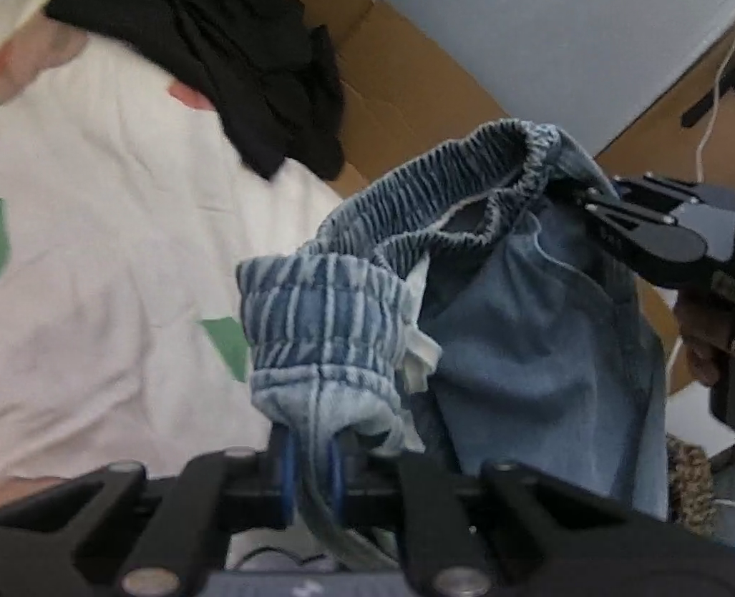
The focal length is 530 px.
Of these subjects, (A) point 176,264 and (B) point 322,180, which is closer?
(A) point 176,264

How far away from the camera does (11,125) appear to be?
0.34 metres

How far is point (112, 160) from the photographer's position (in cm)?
39.0

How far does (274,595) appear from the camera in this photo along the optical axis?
0.06 metres

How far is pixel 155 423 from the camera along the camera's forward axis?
1.006 feet

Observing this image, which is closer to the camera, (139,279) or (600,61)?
(139,279)

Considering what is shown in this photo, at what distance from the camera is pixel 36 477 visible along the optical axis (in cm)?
22.3

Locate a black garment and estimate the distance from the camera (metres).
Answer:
[234,41], 0.536 metres

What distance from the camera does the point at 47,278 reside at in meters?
0.30

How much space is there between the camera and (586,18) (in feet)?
2.03

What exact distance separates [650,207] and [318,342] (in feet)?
1.02

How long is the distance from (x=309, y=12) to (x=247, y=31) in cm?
14.9

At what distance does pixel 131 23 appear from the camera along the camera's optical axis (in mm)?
427

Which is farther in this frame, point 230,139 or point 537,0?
point 537,0

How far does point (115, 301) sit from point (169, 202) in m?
0.12

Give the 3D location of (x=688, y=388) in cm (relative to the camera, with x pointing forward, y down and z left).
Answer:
(73.8, 14.9, -53.5)

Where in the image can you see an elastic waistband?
(503, 158)

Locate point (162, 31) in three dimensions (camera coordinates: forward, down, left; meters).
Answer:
(0.452, -0.273, 0.204)

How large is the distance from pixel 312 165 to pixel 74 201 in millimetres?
351
